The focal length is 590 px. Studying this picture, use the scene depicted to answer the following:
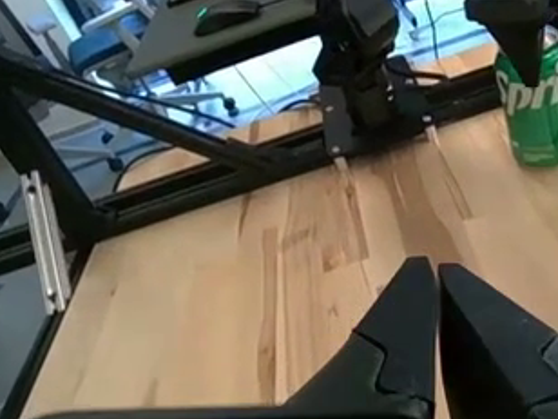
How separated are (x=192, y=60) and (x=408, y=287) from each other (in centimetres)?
99.3

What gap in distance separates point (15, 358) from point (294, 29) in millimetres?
1660

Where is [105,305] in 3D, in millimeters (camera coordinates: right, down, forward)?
(-166, 94, 629)

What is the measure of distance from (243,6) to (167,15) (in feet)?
0.97

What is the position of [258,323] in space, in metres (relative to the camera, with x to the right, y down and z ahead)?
(-0.015, 0.096, 0.515)

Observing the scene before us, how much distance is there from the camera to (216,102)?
313.0cm

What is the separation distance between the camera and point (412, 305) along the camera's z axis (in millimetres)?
81

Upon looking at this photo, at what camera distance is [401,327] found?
7.5 cm

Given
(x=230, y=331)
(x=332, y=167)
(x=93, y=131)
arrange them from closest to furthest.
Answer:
(x=230, y=331) < (x=332, y=167) < (x=93, y=131)

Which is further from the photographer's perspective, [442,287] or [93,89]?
[93,89]

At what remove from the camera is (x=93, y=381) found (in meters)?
0.54

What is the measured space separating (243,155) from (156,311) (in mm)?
201

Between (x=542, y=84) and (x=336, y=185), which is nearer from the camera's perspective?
(x=542, y=84)

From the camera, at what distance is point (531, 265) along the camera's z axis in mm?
436

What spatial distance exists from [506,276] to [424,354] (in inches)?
16.00

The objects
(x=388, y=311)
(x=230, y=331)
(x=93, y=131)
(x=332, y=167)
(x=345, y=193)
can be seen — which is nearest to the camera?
(x=388, y=311)

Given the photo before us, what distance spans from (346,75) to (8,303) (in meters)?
2.21

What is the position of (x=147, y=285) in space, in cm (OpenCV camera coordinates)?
(-12.7, 7.5, 62.7)

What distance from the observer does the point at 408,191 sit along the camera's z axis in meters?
0.58

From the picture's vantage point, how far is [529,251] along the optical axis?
44.9 centimetres

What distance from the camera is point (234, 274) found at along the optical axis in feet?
1.92

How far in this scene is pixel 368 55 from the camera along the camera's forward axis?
1.955ft

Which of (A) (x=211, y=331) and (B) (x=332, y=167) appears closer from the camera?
(A) (x=211, y=331)
